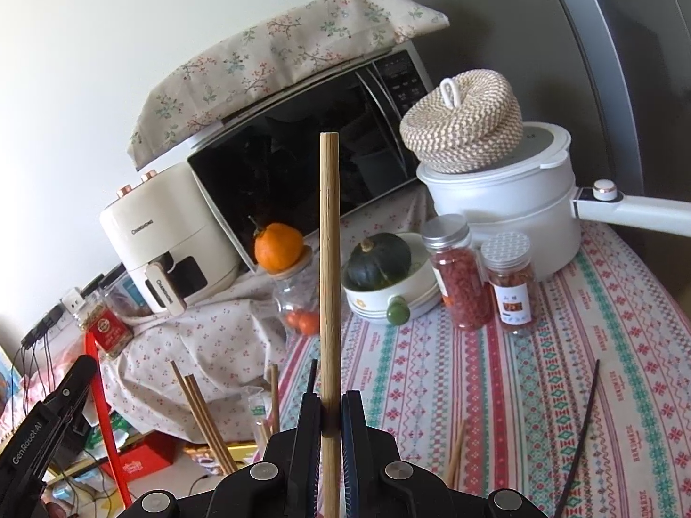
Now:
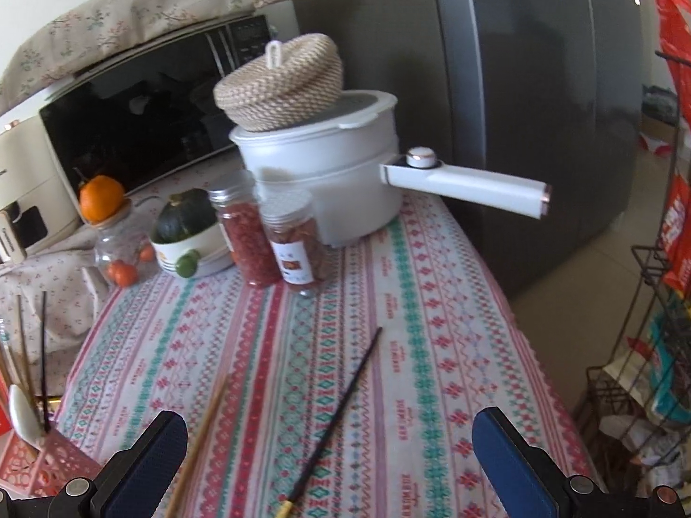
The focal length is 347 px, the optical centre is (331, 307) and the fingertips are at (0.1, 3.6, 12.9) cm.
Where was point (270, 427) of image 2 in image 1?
[519, 467]
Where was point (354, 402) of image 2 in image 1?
[591, 433]
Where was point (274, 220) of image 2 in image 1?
[499, 265]
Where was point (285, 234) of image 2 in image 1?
[507, 277]
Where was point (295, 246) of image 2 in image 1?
[519, 289]
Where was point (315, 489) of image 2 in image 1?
out of view
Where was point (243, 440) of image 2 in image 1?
[494, 482]
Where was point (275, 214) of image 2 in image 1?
[501, 258]
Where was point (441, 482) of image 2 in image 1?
[668, 493]
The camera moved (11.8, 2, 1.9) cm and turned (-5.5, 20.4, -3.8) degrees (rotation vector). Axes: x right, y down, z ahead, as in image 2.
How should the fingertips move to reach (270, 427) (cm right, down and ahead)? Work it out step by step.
Match in image 1: (519, 467)
Lens distortion: too large to triangulate
Depth by eye: about 30.3 cm
Right of the camera: about -5.7 cm
Down from the camera: about 11.1 cm
Offset = (right, down, depth) - fingertips = (-5.7, 11.1, 30.3) - (0.1, 3.6, 12.9) = (-5.8, 7.5, 17.4) cm
Between the fingers? no
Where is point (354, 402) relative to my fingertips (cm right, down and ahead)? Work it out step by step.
Match in image 1: (591, 433)
Lens distortion: too large to triangulate
Depth by eye: about 30.7 cm
Right of the camera: about 2.1 cm
Down from the camera: about 8.7 cm
Offset = (right, down, depth) - fingertips = (2.1, 8.7, 30.7) - (0.1, 3.6, 12.9) = (2.0, 5.1, 17.8) cm
Between the fingers? no
